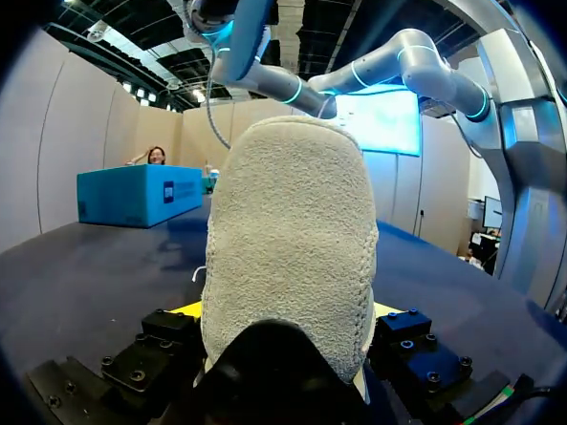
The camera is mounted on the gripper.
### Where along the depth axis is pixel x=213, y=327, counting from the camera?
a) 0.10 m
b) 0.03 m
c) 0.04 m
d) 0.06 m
d

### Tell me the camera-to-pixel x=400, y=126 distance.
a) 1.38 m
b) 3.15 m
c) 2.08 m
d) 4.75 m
a

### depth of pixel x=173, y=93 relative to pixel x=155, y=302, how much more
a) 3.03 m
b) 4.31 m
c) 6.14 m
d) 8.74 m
b

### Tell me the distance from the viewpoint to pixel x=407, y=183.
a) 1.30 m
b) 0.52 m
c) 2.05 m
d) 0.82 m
c

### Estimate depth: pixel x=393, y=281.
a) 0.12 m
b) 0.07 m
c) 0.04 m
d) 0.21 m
d

